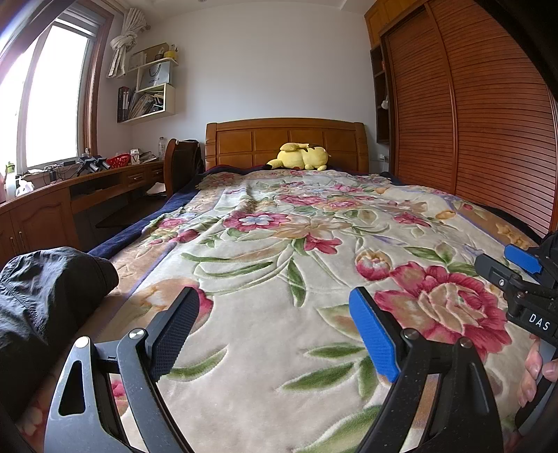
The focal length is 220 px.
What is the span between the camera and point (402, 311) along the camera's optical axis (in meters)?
0.267

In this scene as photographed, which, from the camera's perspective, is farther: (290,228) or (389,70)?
(389,70)

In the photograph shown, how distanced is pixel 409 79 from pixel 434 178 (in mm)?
794

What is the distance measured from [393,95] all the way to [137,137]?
230.3 cm

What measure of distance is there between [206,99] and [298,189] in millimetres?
1251

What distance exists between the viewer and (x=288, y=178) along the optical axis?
1.401m

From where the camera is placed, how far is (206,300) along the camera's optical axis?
31.1cm

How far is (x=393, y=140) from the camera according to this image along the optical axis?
1.396 m

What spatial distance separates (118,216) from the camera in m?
1.108

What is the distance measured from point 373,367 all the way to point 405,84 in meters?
1.793

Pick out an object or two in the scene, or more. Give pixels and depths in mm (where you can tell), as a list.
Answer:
- slatted wooden wardrobe (471, 122)
- wooden headboard (286, 139): 1678 mm
- crumpled black garment (45, 296)
- floral blanket (279, 244): 501 mm
- wooden desk (70, 195)
- yellow plush toy (300, 160): 1521 mm

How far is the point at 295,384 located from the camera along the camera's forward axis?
0.592ft

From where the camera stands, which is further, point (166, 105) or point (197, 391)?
point (166, 105)

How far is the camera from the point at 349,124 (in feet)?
5.480

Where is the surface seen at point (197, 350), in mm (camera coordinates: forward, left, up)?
(220, 91, -140)

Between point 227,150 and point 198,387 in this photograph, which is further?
point 227,150

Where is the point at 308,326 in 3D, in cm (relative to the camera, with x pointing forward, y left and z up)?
(26.1, -4.6, -12.1)

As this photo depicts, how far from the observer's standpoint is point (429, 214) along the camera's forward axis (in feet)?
2.169
